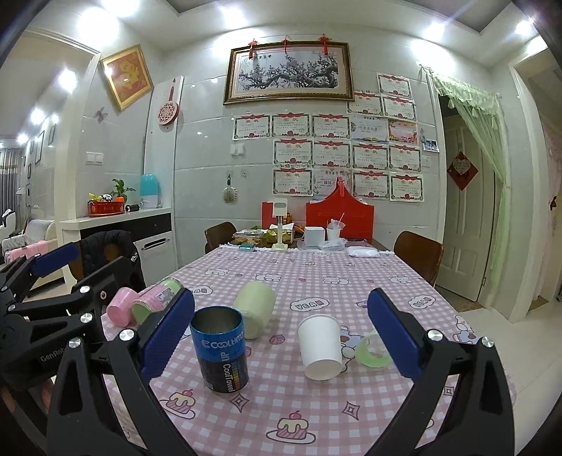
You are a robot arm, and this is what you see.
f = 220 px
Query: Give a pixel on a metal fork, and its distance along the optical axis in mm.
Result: not in frame
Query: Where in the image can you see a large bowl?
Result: not in the image
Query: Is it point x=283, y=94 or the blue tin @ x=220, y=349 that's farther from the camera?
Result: point x=283, y=94
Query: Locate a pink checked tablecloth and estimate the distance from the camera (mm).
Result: x=316, y=281, 634 millimetres
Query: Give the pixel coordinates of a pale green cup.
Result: x=256, y=307
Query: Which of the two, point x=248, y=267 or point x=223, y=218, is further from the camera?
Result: point x=223, y=218
